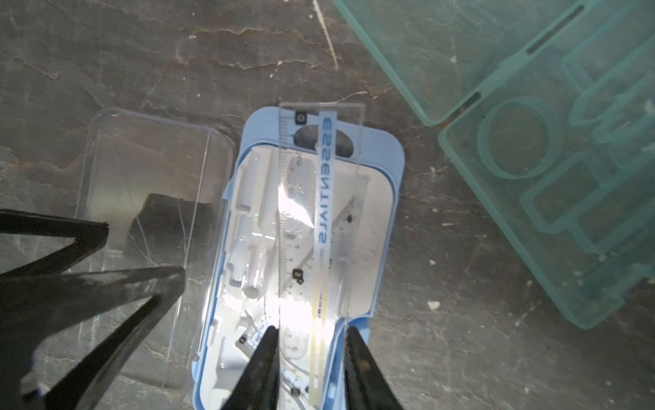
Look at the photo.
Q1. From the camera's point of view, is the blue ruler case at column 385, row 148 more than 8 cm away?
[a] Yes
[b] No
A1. [a] Yes

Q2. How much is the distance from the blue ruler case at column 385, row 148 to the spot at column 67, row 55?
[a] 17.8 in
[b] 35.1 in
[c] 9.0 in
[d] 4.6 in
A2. [c] 9.0 in

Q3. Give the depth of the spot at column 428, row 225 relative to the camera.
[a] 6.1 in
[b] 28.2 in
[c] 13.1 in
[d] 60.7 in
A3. [a] 6.1 in

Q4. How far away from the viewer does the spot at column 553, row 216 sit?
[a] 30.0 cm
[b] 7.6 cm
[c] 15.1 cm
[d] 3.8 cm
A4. [c] 15.1 cm

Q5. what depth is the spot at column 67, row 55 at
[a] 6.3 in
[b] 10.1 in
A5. [a] 6.3 in

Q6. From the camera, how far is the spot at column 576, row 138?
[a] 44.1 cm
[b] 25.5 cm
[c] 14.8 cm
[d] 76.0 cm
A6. [c] 14.8 cm

